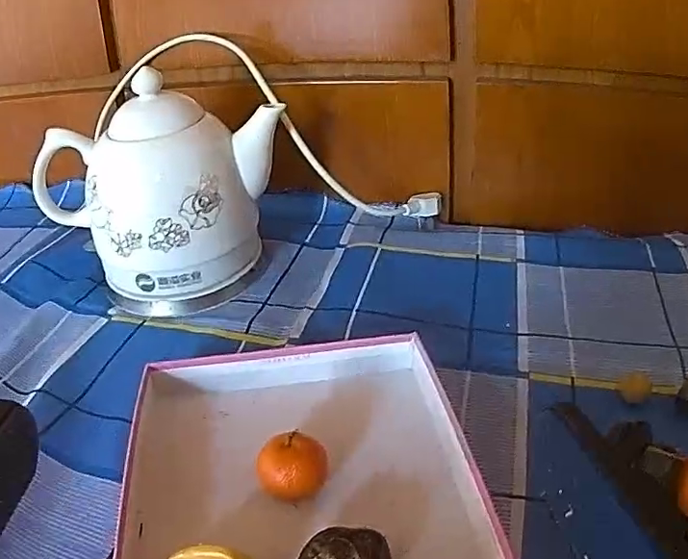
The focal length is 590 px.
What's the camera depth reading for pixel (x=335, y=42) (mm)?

556

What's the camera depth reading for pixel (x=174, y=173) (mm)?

447

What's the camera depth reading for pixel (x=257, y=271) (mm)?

545

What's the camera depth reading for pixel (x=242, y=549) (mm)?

295

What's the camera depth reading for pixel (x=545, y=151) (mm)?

572

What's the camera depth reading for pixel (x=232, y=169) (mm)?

480

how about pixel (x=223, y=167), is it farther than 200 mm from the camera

Yes

